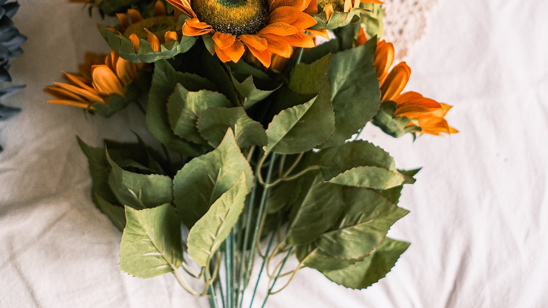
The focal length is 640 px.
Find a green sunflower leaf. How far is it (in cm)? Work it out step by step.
Position in the image: (353, 91)
Edge pixels: (341, 143), (360, 45)
Size in the image = sqrt((360 - 341)**2 + (143 - 45)**2) = 100 px
Physical size ~ 5.9 cm
Distance = focal length * physical size / size in the image = 640 * 5.9 / 100 = 37.8 cm
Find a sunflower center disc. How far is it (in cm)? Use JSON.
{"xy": [231, 5], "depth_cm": 35.5}
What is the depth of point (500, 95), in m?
0.52
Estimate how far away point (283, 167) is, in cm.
42.7
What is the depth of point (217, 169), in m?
0.36
